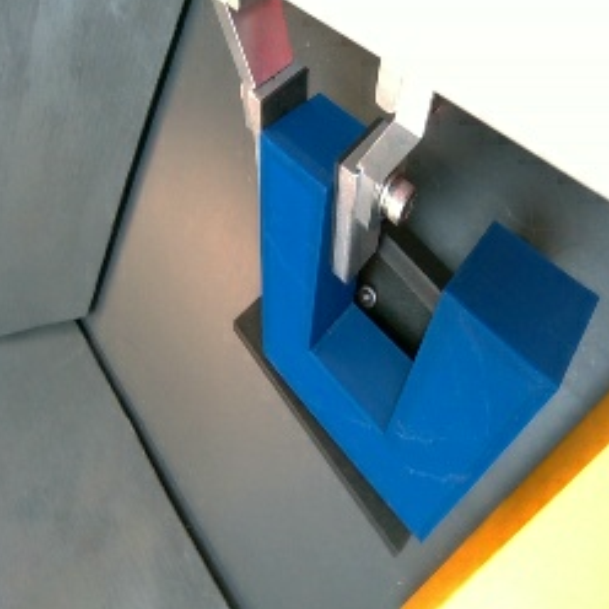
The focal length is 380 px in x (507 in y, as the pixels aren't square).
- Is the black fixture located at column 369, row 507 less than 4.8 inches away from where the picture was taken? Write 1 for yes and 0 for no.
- 0
